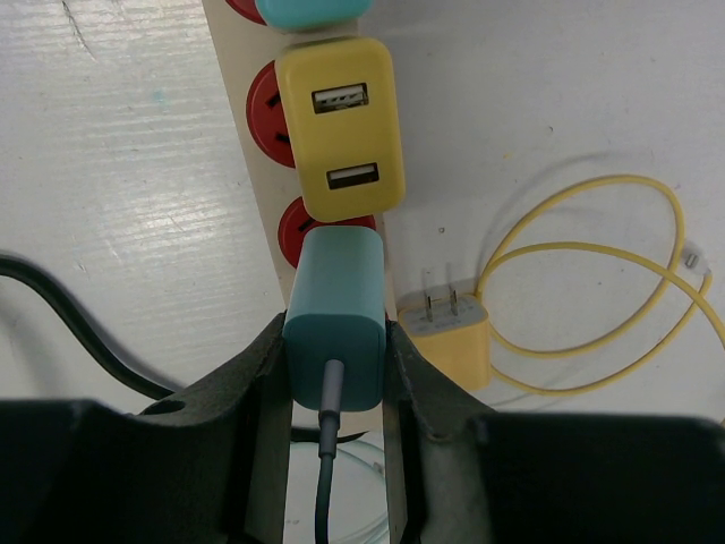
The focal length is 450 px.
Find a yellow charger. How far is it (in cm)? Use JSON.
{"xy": [335, 84], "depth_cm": 9.5}
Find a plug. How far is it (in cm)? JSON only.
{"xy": [449, 329], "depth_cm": 20.4}
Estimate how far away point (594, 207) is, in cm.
21.4
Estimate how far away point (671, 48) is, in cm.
18.3
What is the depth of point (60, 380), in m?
0.21
